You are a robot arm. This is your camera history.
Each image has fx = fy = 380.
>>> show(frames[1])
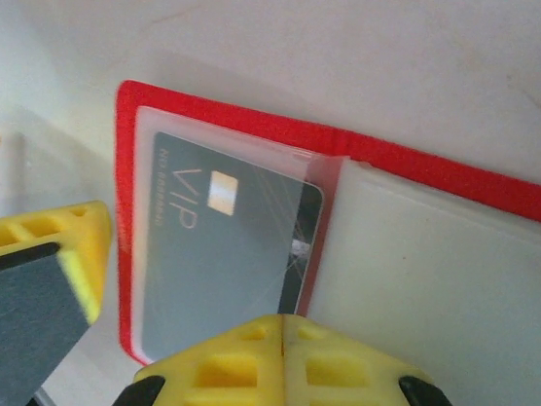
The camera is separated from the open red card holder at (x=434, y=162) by 79 mm.
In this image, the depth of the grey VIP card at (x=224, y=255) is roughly 115 mm.
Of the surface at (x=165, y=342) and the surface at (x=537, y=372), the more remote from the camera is the surface at (x=165, y=342).
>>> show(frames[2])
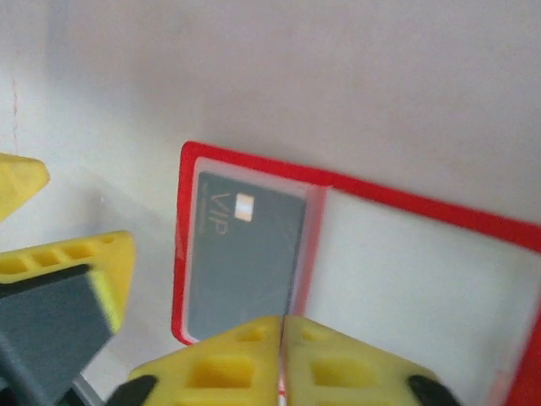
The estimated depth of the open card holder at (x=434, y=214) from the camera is 125 mm.
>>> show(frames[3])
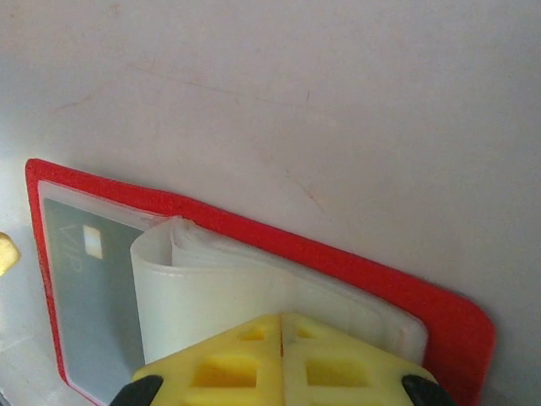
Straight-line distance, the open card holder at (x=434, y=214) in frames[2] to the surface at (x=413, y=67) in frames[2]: 49 mm.
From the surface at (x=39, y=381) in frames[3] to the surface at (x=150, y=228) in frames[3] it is 204 mm.
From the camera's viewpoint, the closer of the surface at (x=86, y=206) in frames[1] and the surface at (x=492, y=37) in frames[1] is the surface at (x=492, y=37) in frames[1].
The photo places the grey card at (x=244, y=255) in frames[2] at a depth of 170 mm.
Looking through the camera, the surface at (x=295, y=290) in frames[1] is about 106 mm away.
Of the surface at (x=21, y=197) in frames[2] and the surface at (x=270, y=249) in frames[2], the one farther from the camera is the surface at (x=21, y=197) in frames[2].
